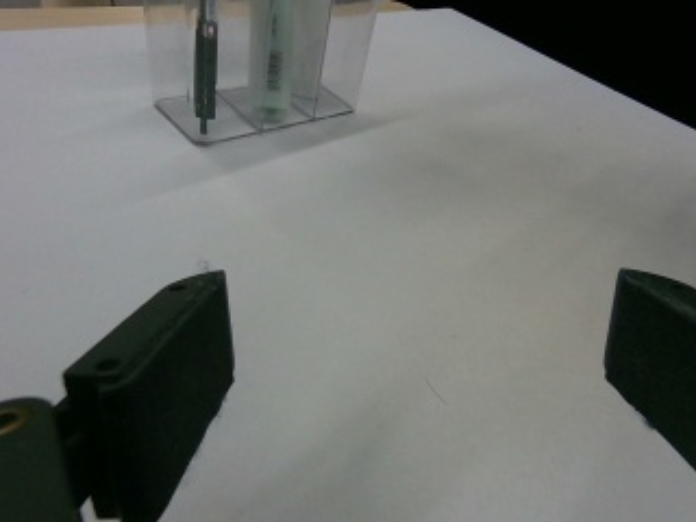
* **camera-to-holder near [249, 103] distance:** 28 cm
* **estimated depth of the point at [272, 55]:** 27 cm
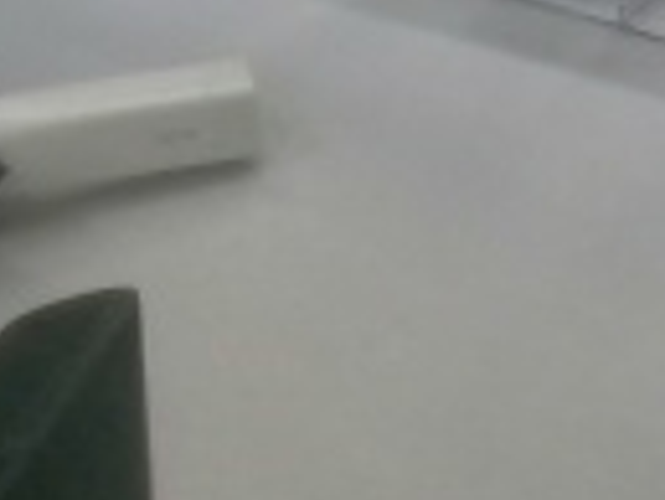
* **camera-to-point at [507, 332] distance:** 23 cm
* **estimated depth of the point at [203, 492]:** 21 cm
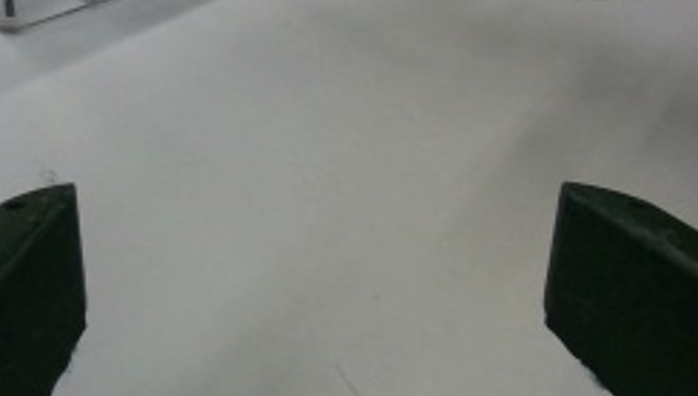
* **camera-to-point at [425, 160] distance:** 25 cm
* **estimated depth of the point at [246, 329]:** 18 cm
